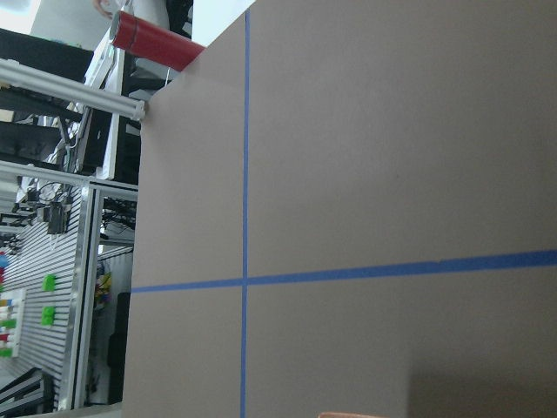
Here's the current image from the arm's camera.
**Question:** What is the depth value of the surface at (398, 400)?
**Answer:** 13.2 inches

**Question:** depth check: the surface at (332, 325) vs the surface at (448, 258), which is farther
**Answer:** the surface at (332, 325)

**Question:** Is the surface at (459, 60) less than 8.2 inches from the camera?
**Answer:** no

